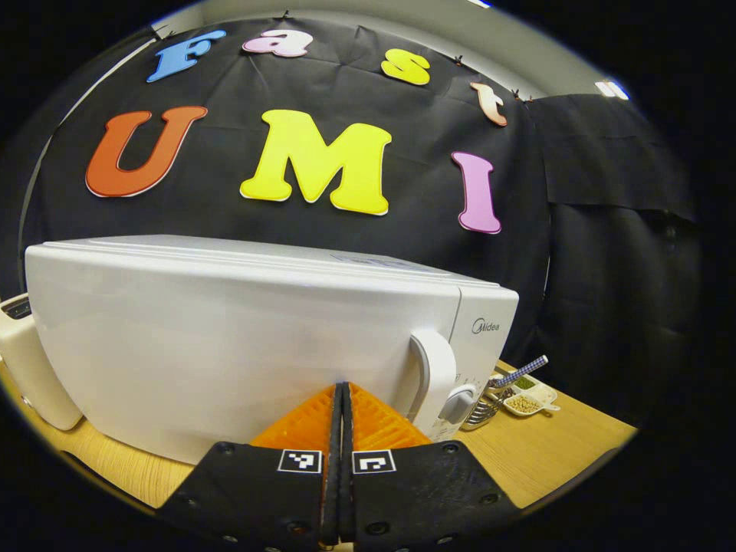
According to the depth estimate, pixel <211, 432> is 11.5 centimeters from the camera.
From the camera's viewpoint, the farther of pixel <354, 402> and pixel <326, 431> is pixel <354, 402>.
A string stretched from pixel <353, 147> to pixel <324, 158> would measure 9.0 centimeters.
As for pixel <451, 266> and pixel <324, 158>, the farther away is pixel <451, 266>.
